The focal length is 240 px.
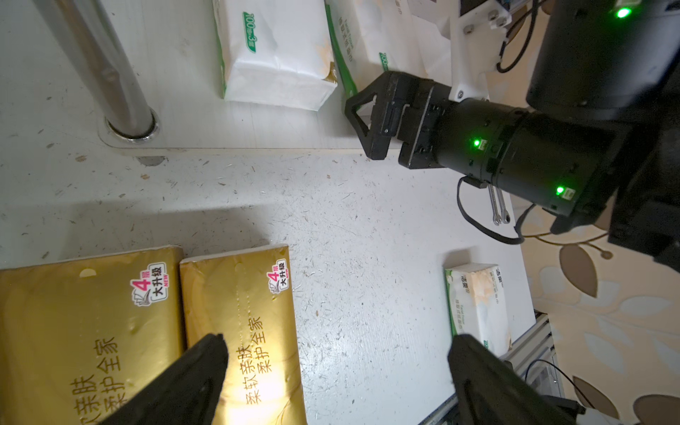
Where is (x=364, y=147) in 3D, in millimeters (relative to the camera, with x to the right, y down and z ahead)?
(25, -59, 231)

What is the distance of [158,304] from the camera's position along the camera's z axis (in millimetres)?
160

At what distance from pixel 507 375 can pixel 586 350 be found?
73.3cm

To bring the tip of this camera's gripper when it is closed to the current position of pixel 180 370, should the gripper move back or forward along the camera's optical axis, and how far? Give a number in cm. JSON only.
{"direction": "back", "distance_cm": 2.3}

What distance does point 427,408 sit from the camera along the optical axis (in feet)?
1.168

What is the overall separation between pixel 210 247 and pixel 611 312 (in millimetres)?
767

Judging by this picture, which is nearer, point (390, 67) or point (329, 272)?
point (390, 67)

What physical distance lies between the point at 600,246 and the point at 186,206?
75.7 centimetres

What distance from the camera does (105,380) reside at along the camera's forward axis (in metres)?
0.141

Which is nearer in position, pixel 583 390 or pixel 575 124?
pixel 575 124

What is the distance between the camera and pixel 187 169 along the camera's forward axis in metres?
0.242

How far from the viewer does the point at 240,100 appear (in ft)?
0.671

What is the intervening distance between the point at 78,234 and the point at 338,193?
25.6cm

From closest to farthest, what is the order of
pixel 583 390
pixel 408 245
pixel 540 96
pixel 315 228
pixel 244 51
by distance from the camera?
pixel 540 96, pixel 244 51, pixel 315 228, pixel 408 245, pixel 583 390

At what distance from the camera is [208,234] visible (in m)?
0.243

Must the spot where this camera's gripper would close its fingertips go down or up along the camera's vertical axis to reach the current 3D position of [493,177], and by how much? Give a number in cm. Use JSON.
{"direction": "up", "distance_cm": 7.5}

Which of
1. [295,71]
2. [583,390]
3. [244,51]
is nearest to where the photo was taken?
[244,51]

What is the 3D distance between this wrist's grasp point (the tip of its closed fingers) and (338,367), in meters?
0.238

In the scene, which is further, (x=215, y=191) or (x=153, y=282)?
(x=215, y=191)

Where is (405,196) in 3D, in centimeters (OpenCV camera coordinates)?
(11.0, -2.4, 39.3)

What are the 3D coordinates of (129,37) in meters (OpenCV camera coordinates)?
(-0.157, -0.123, 0.177)

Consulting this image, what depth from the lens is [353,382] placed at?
0.302 meters

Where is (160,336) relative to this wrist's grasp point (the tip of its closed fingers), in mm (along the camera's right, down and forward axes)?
(-119, 27, 63)

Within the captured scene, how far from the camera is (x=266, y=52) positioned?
0.559 feet

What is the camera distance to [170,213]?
23.0cm

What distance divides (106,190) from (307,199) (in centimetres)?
19.0

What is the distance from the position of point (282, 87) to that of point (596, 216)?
23.8cm
